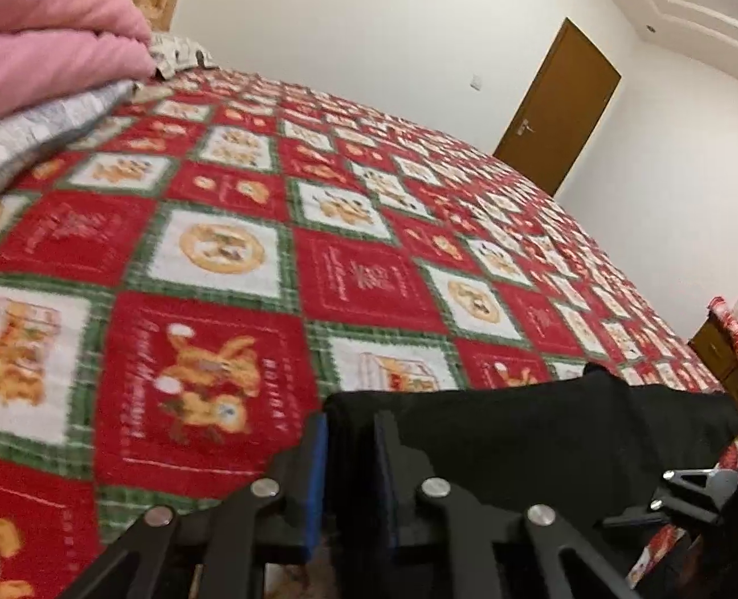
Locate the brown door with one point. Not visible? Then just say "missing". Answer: (559, 109)
